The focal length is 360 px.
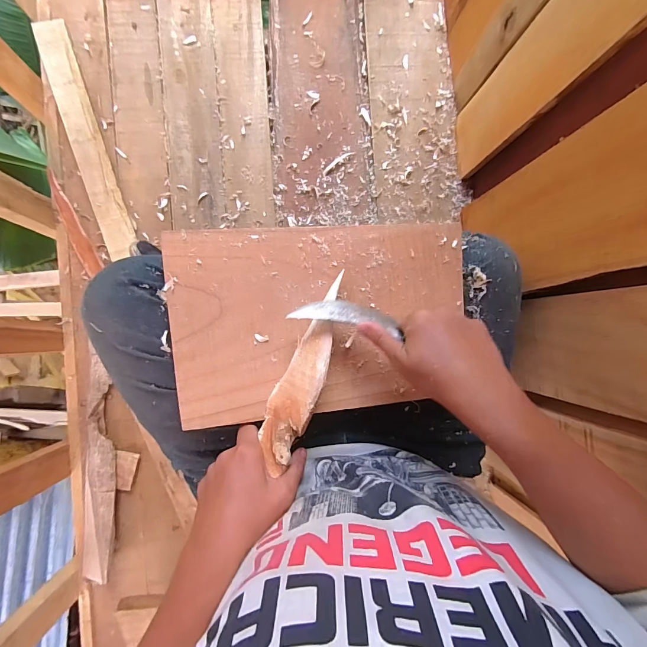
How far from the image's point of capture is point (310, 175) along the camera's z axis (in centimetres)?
64.2

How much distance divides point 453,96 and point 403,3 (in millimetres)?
194

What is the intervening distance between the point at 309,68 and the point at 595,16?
0.442 m

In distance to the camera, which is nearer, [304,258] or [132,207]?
[304,258]

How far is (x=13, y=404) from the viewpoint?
1.616 metres

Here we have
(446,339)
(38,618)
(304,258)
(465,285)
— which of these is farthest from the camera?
(38,618)

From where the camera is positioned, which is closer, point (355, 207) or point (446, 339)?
point (446, 339)

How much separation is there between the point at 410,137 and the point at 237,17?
1.217 feet

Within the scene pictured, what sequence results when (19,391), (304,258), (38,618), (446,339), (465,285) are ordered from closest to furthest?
1. (446,339)
2. (304,258)
3. (465,285)
4. (38,618)
5. (19,391)

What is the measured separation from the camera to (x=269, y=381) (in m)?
0.389

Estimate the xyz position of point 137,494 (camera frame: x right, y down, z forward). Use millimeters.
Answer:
(-316, 291, 610)

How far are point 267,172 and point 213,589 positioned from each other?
59.1 cm

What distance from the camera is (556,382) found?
0.459 m

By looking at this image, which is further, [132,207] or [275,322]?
[132,207]

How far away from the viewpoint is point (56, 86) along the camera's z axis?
23.07 inches

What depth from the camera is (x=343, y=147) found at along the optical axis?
647 mm

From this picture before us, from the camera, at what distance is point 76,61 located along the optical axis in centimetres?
60.1

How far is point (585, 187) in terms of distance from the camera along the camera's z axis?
38.8 centimetres

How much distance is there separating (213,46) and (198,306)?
539mm

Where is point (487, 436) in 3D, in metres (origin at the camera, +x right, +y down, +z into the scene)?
(0.134, 0.093, 0.296)

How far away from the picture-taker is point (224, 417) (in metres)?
0.385

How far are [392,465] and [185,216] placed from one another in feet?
1.697

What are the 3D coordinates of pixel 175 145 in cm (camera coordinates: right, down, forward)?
(-25.8, -31.0, 62.5)
